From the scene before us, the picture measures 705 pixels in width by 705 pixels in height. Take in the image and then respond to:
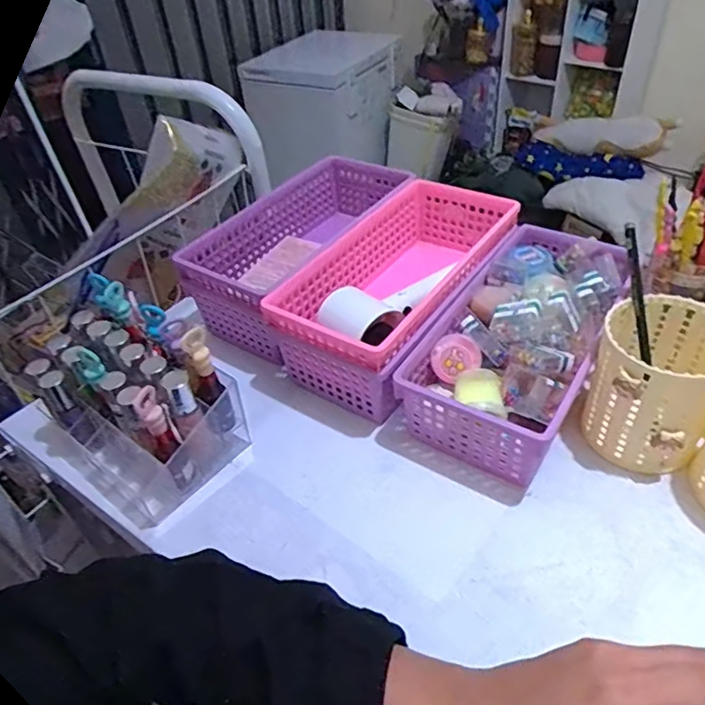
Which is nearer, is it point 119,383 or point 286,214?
point 119,383

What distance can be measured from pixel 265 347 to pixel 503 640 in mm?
302

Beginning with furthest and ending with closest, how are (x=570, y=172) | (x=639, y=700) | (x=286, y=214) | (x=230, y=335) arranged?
1. (x=570, y=172)
2. (x=286, y=214)
3. (x=230, y=335)
4. (x=639, y=700)

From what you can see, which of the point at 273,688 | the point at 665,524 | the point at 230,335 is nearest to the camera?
the point at 273,688

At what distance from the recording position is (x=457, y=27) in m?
2.20

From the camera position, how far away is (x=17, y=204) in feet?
5.30

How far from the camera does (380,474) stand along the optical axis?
0.44 meters

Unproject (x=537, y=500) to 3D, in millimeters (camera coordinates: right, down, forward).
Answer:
(132, 106, 406)

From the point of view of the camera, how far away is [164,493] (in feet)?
1.38

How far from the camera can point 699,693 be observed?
0.763 ft

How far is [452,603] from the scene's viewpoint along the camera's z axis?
358 mm

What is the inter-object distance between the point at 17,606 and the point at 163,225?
0.44 m

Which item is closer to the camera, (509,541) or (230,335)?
(509,541)

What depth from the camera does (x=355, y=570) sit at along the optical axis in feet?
1.24

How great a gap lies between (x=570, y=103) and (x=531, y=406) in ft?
7.11

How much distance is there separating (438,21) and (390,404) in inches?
90.40

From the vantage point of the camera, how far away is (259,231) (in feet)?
1.91

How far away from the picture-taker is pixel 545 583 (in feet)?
1.19

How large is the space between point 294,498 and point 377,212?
28.0 cm

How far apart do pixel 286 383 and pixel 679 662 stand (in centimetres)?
34.7

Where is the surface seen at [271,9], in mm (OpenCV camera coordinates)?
(-350, -1482, 2456)

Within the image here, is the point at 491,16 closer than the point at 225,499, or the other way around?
the point at 225,499

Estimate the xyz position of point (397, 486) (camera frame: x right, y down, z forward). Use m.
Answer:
(0.034, 0.101, 0.428)
